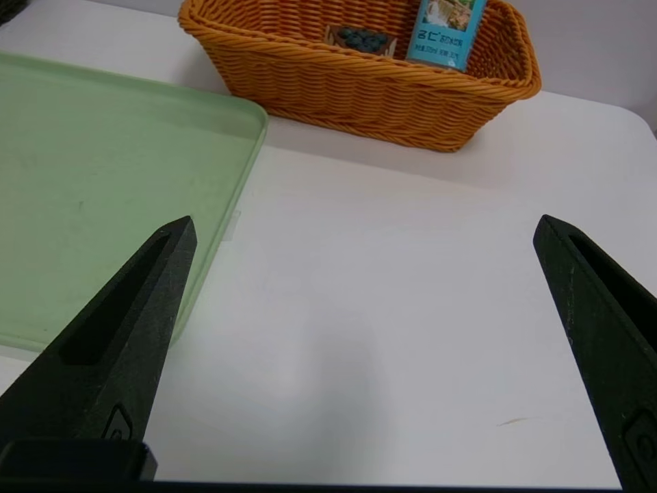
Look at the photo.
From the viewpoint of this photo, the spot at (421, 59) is 0.409 meters away.
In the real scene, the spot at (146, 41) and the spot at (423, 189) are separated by 0.346 meters, point to point.
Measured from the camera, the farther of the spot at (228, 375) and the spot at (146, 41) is the spot at (146, 41).
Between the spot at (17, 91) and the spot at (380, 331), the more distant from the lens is the spot at (17, 91).
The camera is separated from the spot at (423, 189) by 0.379 meters.
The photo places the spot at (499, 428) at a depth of 0.246 meters.
